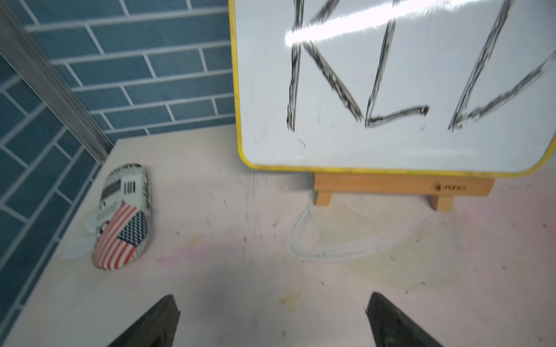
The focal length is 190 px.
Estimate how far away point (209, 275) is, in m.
0.217
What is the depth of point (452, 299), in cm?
19.2
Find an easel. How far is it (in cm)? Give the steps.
Position in the image: (403, 186)
Edge pixels: (315, 190), (488, 194)
Size in pixels = sqrt((488 - 315)**2 + (194 - 190)**2) = 173 px
Physical size ~ 18.5 cm
Depth = focal length * physical size / size in pixels = 190 * 18.5 / 173 = 20.3 cm
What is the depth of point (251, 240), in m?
0.240
